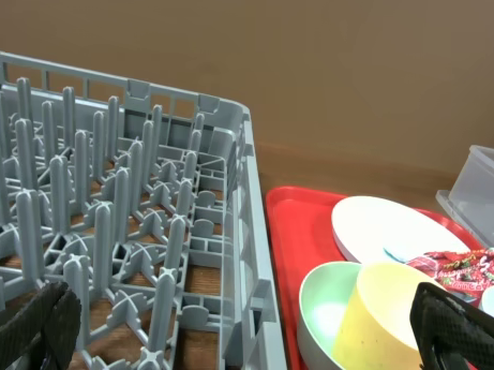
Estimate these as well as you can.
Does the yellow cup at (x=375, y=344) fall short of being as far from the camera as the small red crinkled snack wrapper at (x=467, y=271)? Yes.
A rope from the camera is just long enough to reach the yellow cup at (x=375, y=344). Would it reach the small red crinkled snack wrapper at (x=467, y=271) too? No.
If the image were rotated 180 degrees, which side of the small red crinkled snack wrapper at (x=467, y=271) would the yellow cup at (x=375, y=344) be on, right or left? Right.
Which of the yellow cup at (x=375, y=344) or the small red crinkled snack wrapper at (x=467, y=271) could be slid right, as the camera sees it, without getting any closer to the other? The small red crinkled snack wrapper.
